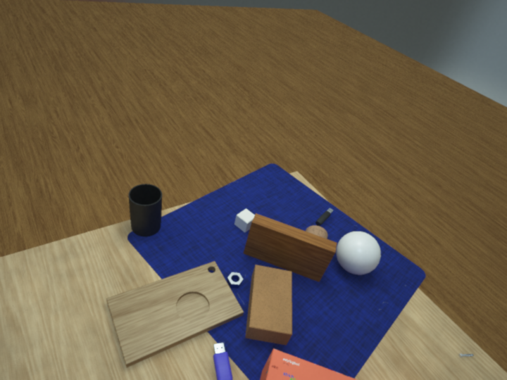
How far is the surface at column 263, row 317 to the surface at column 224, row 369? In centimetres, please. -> Roughly 7.3 centimetres
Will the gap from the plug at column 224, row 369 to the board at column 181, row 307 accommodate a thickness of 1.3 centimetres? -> Yes
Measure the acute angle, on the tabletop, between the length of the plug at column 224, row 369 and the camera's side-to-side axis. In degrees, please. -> Roughly 75 deg
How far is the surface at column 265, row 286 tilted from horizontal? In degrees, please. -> Roughly 0 deg
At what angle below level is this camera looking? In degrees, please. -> Roughly 40 deg
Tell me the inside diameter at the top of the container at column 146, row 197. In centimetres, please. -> Roughly 4.3 centimetres
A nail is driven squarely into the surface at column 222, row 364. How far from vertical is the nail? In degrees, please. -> Roughly 0 deg
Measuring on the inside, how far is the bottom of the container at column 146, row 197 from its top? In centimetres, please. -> Roughly 6.5 centimetres
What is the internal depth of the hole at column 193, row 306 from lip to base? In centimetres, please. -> Roughly 0.5 centimetres
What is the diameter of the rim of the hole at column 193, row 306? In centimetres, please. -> Roughly 4.3 centimetres
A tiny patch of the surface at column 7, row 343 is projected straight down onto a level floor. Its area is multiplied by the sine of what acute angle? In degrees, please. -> Roughly 90 deg
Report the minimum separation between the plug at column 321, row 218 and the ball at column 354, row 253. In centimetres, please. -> Roughly 5.9 centimetres
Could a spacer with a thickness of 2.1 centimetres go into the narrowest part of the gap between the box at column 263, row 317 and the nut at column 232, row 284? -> No
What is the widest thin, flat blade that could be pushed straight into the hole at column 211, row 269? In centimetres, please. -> Roughly 1.1 centimetres
